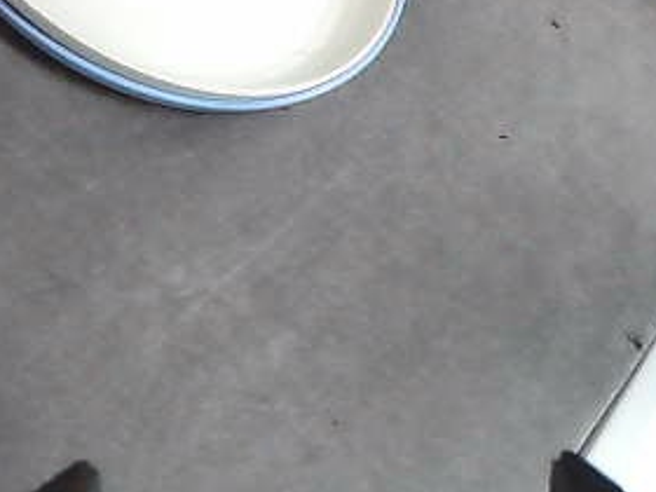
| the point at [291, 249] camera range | 41 centimeters |
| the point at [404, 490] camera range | 39 centimeters |
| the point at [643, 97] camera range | 53 centimeters |
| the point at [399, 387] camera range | 40 centimeters |
